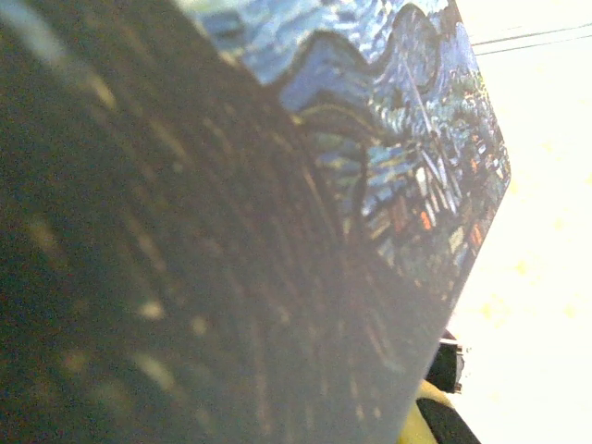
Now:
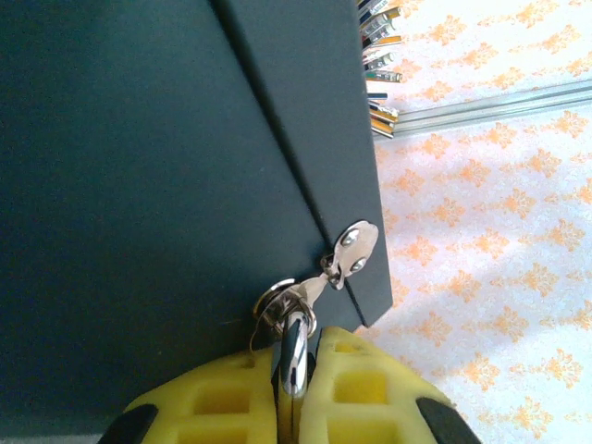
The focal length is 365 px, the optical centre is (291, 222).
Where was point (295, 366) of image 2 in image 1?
moved
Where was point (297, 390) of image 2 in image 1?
moved
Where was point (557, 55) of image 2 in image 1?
out of view
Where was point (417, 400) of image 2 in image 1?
on the gripper
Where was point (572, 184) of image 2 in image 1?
out of view
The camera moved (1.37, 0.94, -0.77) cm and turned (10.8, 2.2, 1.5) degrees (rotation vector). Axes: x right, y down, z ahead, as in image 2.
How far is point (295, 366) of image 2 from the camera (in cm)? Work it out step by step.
Match in image 1: it moved, so can't triangulate
Estimated depth ≈ 6.7 cm
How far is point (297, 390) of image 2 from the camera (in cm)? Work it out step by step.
Match in image 1: it moved, so can't triangulate
Estimated depth ≈ 6.5 cm
